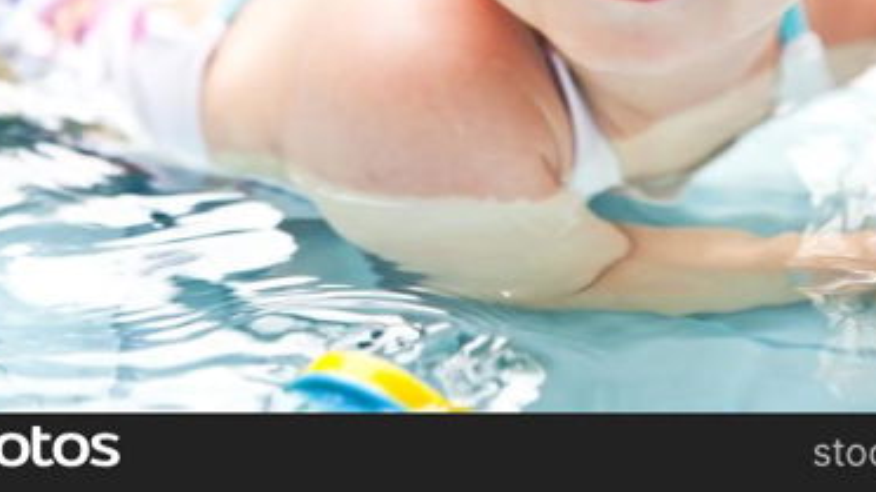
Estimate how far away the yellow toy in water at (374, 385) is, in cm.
86.4
